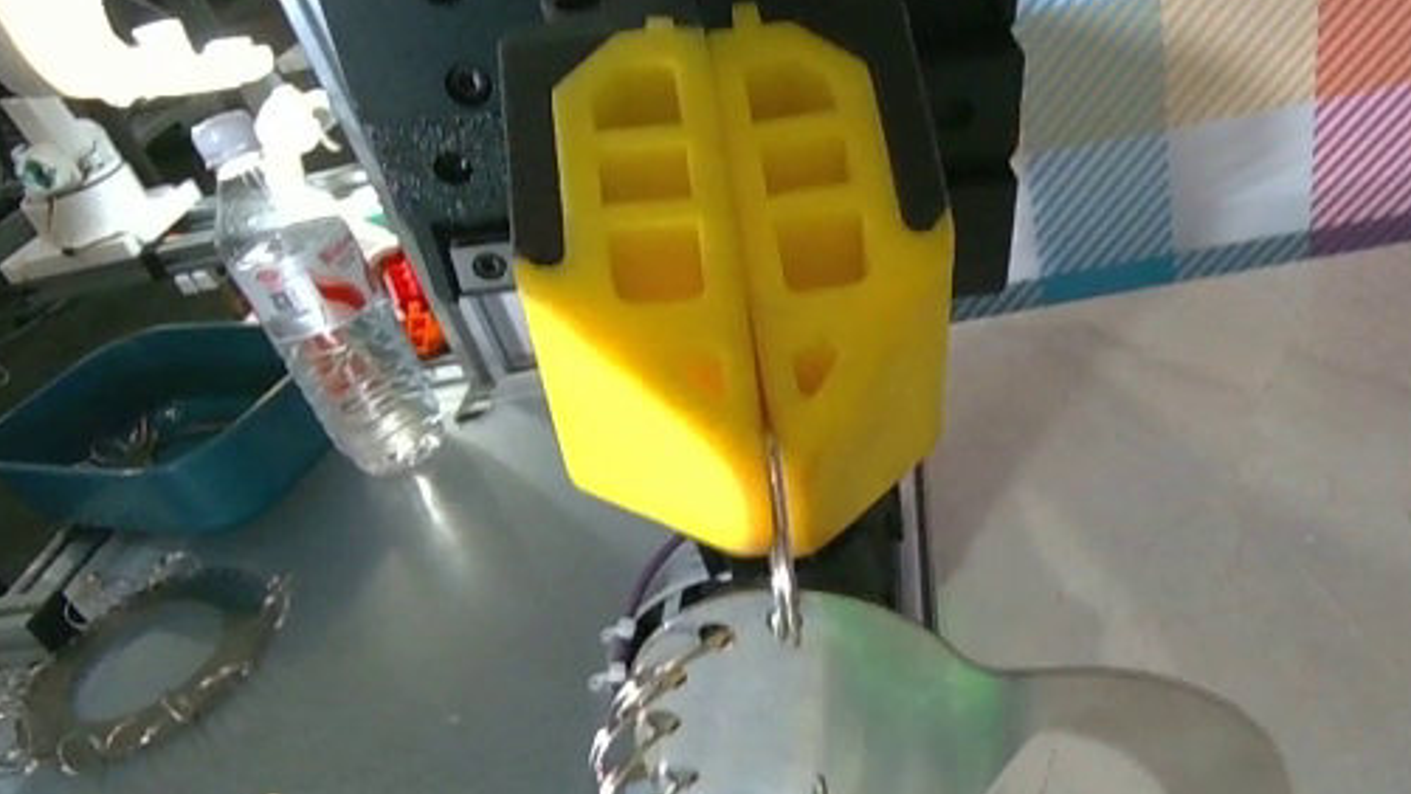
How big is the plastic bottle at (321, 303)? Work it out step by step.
True size ≈ 23.0 cm
Opposite edges: (208, 122), (420, 461)
Apparent size = √((420 − 208)² + (461 − 122)²) = 400 px
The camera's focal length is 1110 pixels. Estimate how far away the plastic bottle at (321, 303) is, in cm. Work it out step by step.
Depth = focal length × true size ÷ apparent size = 1110 × 23.0 ÷ 400 = 63.8 cm
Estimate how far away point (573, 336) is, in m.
0.119
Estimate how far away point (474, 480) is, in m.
0.681
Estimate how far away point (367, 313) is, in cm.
66.4
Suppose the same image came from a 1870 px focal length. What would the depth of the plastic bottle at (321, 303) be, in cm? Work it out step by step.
Depth = focal length × true size ÷ apparent size = 1870 × 23.0 ÷ 400 = 107.5 cm
